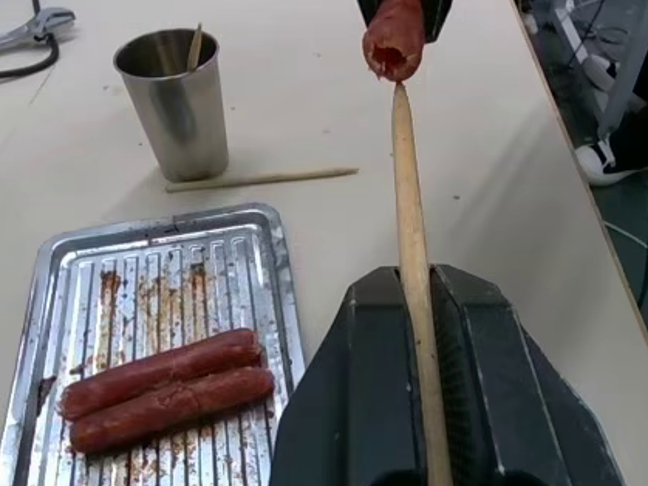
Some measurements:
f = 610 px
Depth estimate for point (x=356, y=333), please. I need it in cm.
It's 7.2 centimetres away.
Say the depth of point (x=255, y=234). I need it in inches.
The depth is 14.2 inches.
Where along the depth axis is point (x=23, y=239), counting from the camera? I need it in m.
0.380 metres.
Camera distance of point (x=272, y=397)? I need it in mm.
281 millimetres.
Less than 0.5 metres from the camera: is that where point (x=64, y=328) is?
yes
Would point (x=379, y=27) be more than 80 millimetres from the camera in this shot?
yes
